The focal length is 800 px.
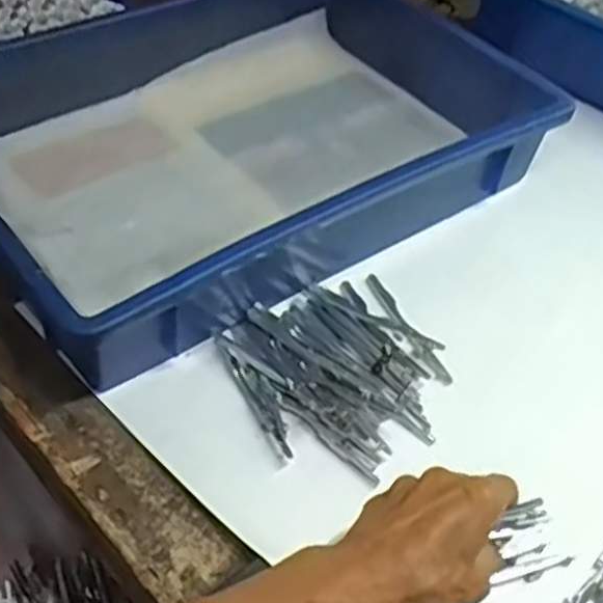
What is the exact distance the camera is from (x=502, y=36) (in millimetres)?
765

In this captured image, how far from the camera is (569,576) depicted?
0.42m

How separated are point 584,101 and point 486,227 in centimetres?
21.6

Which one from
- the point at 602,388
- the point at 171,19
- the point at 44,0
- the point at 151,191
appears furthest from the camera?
the point at 44,0

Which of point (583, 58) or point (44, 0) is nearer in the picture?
point (583, 58)

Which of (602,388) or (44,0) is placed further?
(44,0)

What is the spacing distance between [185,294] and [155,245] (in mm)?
132

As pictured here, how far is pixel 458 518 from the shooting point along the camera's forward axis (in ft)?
1.17

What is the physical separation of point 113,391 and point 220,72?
0.35m

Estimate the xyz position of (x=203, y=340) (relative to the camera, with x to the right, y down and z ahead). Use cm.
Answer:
(-6.1, 2.5, 50.3)

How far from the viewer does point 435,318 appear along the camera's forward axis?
552mm

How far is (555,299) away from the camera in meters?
0.59

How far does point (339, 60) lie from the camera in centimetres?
78.0

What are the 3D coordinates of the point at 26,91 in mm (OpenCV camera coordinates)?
(-213, -161, 627)

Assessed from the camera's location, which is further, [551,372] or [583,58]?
[583,58]

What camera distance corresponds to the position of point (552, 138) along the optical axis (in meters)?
0.71

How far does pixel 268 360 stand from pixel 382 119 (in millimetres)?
313

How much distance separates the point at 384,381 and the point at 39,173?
30.6 centimetres

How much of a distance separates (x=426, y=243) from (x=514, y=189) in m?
0.11

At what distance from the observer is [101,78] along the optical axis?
675 mm

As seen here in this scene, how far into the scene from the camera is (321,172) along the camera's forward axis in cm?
65.4

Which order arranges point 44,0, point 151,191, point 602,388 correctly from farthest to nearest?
point 44,0
point 151,191
point 602,388

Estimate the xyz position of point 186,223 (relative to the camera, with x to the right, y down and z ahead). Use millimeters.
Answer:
(-84, -56, 586)
